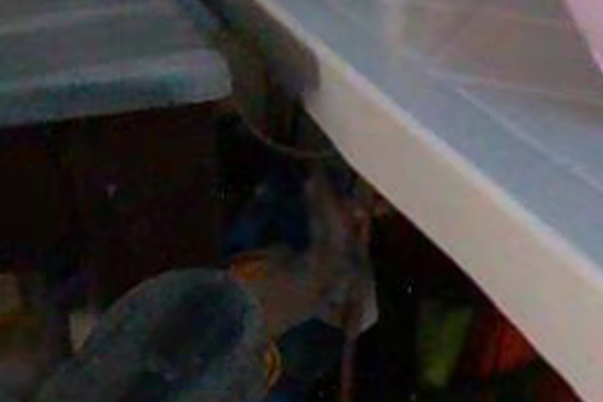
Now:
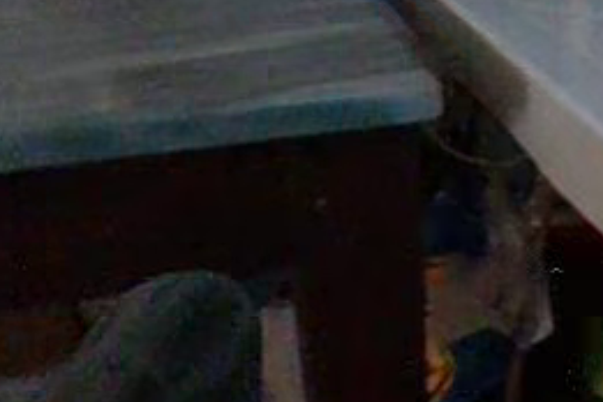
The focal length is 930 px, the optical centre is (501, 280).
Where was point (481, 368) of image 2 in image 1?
[308, 360]
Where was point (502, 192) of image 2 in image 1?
[323, 184]
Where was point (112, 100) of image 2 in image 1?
out of view
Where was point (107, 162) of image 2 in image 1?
out of view
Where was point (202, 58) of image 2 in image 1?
out of view
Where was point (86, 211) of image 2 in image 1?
out of view
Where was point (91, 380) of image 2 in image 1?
on the gripper
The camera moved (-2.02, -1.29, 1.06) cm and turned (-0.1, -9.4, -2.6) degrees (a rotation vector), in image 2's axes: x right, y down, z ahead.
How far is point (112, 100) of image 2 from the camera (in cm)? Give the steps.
Match in image 1: out of view, so can't triangulate
Depth by eye ≈ 36.1 cm
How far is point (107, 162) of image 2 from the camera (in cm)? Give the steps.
Match in image 1: out of view, so can't triangulate
Depth by eye ≈ 36.6 cm
